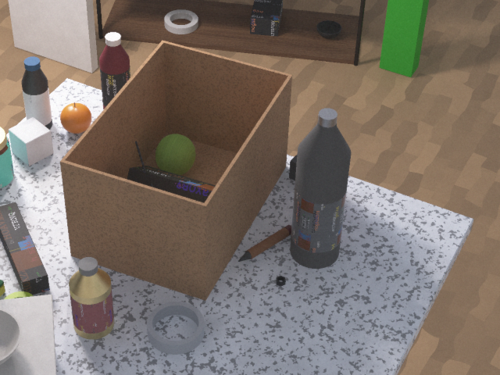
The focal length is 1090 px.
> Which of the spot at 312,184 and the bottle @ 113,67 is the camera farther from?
The bottle @ 113,67.
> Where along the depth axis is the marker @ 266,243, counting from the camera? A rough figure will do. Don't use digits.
Six feet.
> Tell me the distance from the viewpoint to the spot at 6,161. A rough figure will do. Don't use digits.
Seven feet.
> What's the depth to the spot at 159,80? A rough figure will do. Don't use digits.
Seven feet.
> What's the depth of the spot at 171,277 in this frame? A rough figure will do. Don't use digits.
Six feet.
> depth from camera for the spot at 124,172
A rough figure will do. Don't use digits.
Seven feet.
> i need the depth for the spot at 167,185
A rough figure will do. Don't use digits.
Six feet.
